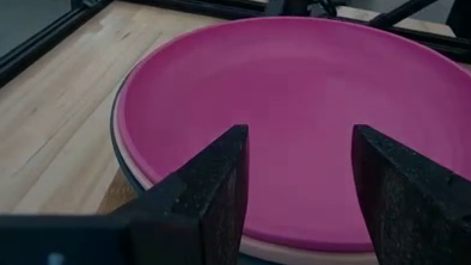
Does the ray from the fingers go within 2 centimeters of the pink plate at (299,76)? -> no
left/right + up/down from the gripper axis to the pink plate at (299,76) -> right by 0.8 centimeters, down by 3.3 centimeters
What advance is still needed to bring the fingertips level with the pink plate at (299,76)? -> 15.2 centimeters
